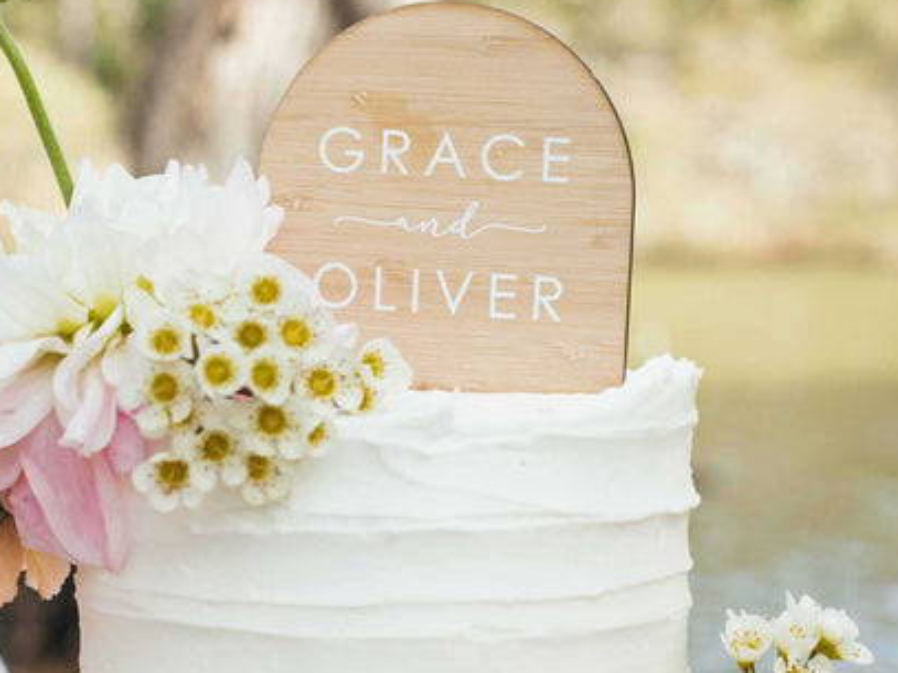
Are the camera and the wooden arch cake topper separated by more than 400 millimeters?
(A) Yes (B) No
A
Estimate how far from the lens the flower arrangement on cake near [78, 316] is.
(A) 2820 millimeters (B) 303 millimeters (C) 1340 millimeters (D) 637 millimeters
D
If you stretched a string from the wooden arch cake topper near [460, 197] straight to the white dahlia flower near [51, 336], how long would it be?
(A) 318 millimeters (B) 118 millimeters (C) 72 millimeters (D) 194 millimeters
B
